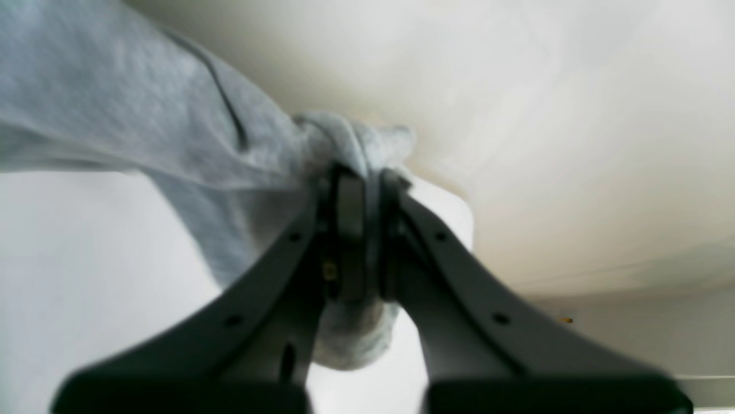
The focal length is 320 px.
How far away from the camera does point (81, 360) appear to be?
0.356 m

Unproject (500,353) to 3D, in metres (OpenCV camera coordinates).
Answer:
(0.022, 0.024, 0.052)

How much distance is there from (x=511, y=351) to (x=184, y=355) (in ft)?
0.175

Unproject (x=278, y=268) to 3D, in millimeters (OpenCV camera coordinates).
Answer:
(-21, 14, 73)

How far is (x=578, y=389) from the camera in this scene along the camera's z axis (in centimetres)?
4.0

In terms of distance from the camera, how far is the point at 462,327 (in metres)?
0.063

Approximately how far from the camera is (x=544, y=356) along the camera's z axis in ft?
0.166

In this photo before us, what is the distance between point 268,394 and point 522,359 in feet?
0.127

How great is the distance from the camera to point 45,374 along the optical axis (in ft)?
1.106

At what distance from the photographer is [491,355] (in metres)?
0.053

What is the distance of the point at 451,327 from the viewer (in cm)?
6.8

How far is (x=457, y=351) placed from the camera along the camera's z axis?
2.65 inches

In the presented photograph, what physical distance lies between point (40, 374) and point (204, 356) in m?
0.465

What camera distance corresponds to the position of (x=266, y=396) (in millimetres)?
42

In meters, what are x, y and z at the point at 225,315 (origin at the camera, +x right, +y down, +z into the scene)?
(-0.027, 0.020, 0.059)
